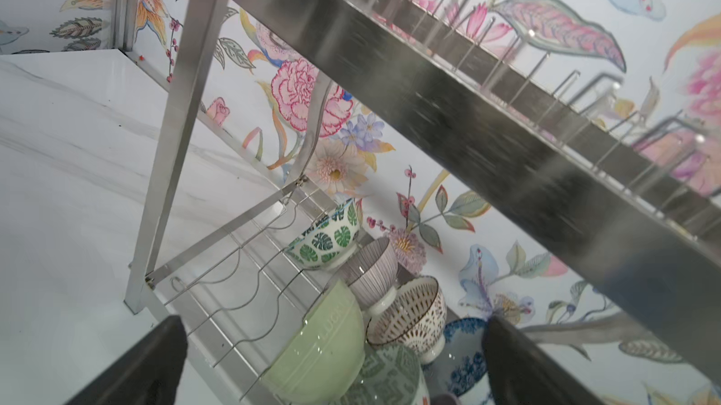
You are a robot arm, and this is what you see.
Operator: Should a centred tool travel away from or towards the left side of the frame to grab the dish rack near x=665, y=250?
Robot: Away from.
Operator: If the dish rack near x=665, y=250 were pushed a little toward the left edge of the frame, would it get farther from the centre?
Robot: No.
